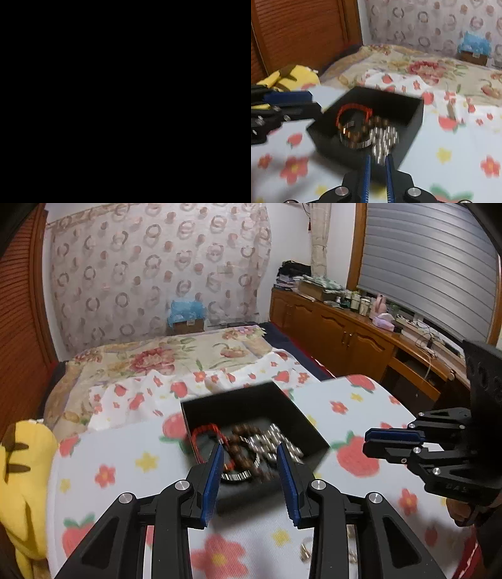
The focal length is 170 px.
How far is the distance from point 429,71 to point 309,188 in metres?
1.031

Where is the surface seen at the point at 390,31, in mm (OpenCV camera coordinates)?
(178, -954, 2099)

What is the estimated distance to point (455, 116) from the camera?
589 millimetres

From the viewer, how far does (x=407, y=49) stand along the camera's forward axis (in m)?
1.354

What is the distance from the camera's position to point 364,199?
7.4cm

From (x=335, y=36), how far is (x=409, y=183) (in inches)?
51.28

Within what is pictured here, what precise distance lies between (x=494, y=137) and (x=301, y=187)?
31.9 cm

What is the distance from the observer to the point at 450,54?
1.858m

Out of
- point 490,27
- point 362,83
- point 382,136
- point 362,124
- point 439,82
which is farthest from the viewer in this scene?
point 490,27

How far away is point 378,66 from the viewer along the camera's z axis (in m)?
1.146

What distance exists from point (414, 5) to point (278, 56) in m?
1.621

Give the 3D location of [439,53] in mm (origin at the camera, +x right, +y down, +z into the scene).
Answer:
(777, -611, 1934)

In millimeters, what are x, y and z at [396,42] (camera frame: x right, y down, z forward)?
(270, -805, 2148)

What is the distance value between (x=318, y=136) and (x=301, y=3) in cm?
102.9

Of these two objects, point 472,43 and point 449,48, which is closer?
point 472,43

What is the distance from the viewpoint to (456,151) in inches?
8.73

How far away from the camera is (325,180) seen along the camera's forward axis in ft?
0.686

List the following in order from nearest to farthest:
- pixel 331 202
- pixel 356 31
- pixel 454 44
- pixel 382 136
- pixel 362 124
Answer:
1. pixel 331 202
2. pixel 382 136
3. pixel 362 124
4. pixel 454 44
5. pixel 356 31

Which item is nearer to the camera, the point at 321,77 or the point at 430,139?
the point at 430,139

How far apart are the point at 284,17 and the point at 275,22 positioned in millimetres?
65

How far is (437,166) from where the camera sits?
0.681 feet

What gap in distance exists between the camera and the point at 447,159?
21.5 centimetres

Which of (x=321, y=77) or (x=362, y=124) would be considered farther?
(x=321, y=77)
